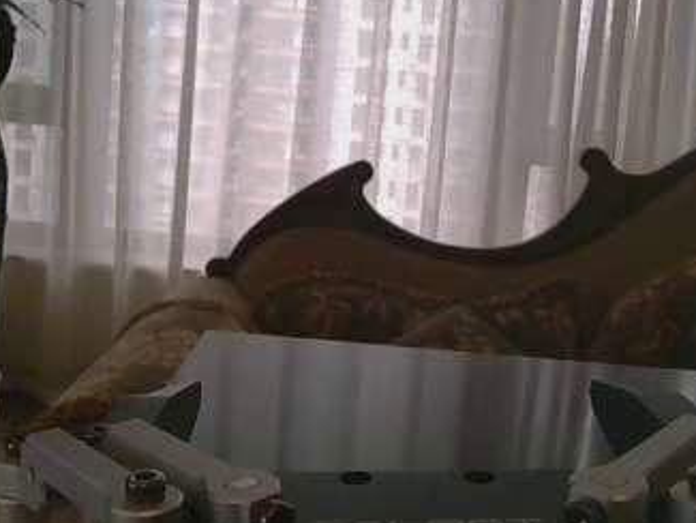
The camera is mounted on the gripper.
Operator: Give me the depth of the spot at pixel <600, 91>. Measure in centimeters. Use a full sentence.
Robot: In this image, the depth of the spot at pixel <600, 91> is roughly 251.8 centimeters.
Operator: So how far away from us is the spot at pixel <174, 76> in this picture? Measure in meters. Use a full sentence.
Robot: The camera sees the spot at pixel <174, 76> at a depth of 2.482 meters.
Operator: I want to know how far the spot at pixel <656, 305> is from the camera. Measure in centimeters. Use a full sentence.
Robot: Relative to the camera, the spot at pixel <656, 305> sits at a depth of 174.5 centimeters.
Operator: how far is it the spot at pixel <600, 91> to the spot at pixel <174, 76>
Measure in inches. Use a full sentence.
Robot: A string stretched from the spot at pixel <600, 91> to the spot at pixel <174, 76> would measure 50.5 inches.
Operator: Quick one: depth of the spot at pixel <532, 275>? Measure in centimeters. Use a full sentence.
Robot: Relative to the camera, the spot at pixel <532, 275> sits at a depth of 193.2 centimeters.
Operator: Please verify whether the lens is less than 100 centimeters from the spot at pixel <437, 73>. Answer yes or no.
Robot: no
